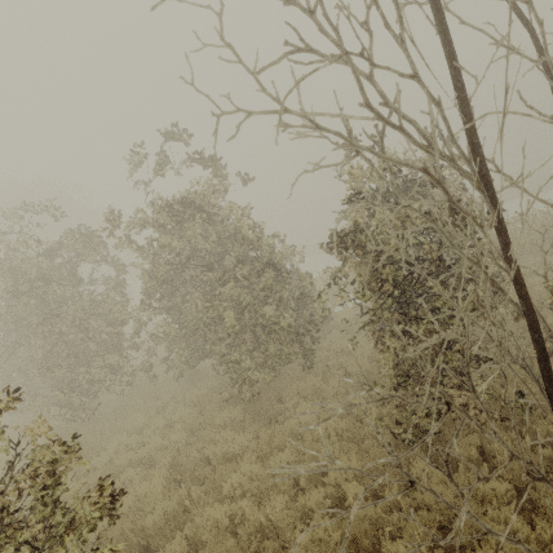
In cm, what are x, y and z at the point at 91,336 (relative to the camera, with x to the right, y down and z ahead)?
(-529, 169, 1218)

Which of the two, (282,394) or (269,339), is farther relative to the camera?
(282,394)

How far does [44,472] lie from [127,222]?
644 centimetres

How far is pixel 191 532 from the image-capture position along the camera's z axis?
674 cm

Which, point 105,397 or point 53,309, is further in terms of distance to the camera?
point 105,397

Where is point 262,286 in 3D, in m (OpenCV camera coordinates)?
(-0.28, 0.19, 8.90)

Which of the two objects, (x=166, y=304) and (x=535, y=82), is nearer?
(x=166, y=304)

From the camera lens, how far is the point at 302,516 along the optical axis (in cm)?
644

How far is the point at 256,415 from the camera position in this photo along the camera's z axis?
9327 millimetres

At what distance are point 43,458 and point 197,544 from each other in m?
4.28

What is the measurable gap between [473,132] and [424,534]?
4.70 m

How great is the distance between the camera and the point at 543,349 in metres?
3.52

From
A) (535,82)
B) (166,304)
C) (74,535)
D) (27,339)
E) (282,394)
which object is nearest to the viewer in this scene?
(74,535)

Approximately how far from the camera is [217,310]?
9.52 metres

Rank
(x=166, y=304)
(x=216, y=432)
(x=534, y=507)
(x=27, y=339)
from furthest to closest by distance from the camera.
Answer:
(x=27, y=339)
(x=166, y=304)
(x=216, y=432)
(x=534, y=507)

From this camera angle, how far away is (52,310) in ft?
42.6

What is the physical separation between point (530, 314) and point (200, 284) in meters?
7.66

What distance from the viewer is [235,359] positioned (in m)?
9.57

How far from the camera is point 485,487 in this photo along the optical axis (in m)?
5.38

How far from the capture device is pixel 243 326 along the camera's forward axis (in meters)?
11.0
